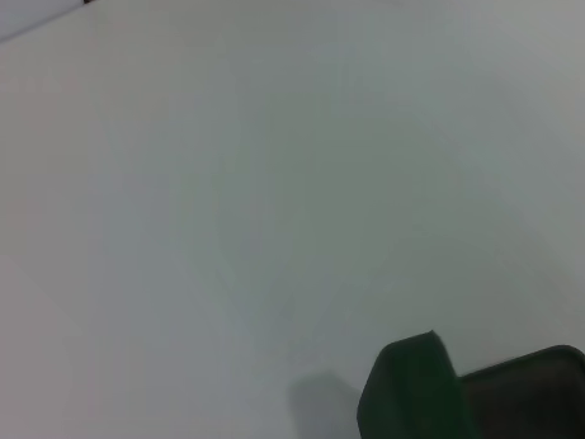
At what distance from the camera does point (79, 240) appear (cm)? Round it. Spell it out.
Thirty-four centimetres
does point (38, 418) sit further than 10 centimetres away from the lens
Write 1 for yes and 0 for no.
1
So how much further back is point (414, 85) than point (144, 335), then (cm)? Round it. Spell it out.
Five centimetres
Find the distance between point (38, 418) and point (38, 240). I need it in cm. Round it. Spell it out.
Eight centimetres
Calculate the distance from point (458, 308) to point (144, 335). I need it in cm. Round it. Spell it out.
Thirteen centimetres
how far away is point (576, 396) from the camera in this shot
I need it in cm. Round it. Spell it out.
Thirty centimetres
